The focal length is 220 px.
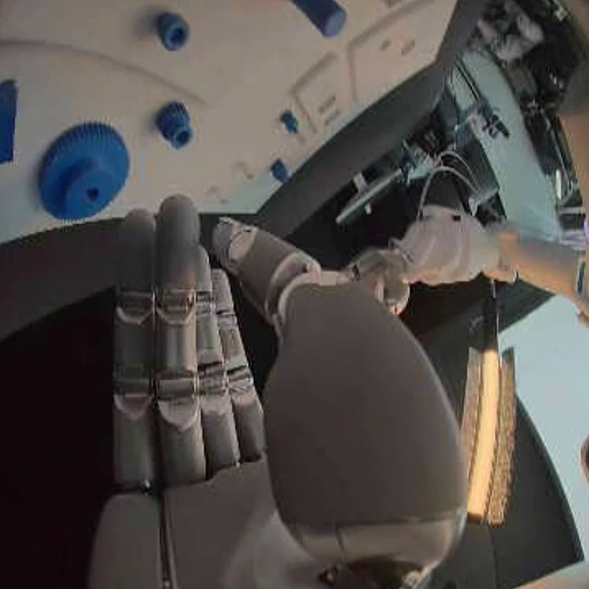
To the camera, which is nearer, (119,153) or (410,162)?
(119,153)

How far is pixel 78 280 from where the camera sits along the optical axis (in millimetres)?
172

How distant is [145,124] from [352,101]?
9.93 inches

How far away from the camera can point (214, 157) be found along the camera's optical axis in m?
0.199

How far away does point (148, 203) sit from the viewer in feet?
0.589

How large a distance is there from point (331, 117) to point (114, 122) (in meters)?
0.248

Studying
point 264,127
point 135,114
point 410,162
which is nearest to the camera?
point 135,114

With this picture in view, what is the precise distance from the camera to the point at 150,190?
0.553 ft

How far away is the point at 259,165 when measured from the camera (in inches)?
10.75

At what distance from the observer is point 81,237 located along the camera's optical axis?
0.471ft

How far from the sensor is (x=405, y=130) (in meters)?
0.526

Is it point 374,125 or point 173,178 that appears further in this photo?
point 374,125

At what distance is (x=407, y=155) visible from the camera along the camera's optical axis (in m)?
1.212

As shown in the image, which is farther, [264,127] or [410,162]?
[410,162]

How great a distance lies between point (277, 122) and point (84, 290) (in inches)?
10.65

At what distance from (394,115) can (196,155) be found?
0.411 meters

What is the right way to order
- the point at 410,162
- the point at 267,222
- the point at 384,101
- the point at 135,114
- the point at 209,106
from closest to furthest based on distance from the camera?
the point at 135,114
the point at 209,106
the point at 384,101
the point at 267,222
the point at 410,162

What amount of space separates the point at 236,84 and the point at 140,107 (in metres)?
0.071

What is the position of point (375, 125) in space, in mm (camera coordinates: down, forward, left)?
(-270, 389, -163)

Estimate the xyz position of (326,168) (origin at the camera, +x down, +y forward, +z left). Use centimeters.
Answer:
(-21.5, 45.0, -6.9)

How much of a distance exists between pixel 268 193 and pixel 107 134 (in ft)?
0.965

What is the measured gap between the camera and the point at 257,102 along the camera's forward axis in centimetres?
17.4

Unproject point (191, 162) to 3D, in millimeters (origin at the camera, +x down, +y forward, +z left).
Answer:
(-101, 182, 92)
